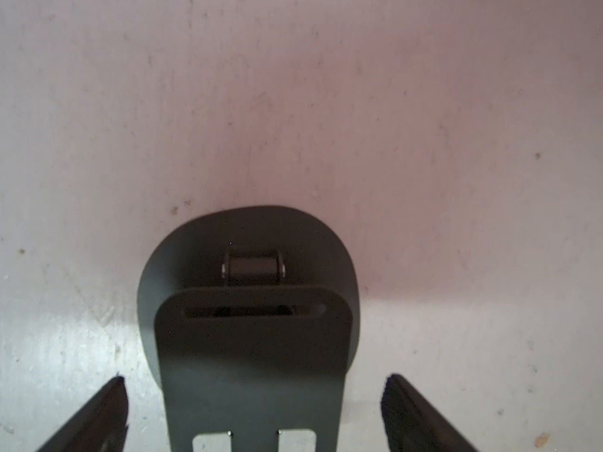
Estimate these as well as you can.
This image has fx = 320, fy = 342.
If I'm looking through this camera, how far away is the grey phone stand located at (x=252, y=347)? Roughly 91 mm.
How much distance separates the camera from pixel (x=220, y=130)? Somewhere near 104 mm.
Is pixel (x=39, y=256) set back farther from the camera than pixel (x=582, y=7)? No
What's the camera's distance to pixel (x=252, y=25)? 99 mm or so.
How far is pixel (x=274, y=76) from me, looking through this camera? Approximately 104 mm.
